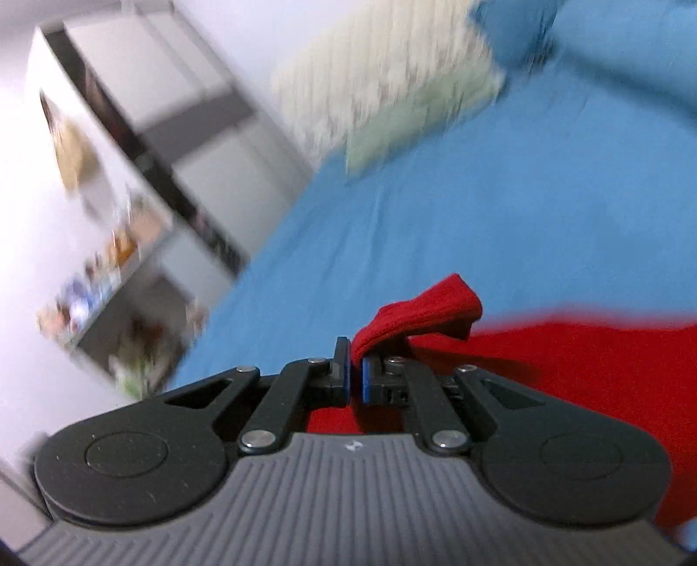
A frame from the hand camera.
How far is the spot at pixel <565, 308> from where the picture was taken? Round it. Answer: Depth: 25cm.
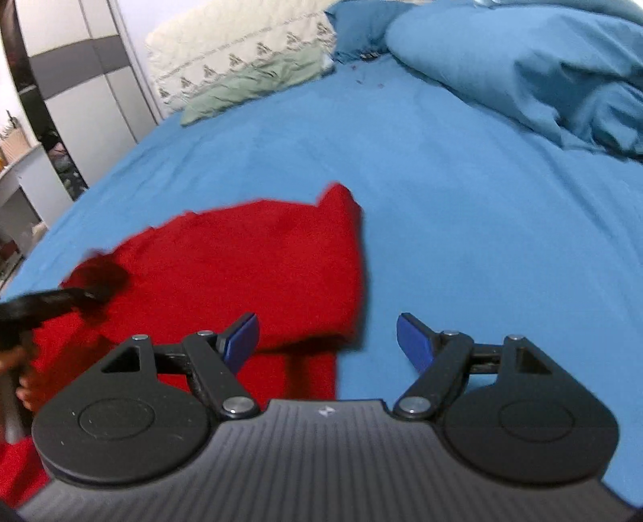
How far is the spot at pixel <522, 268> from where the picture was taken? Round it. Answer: Depth: 17cm.
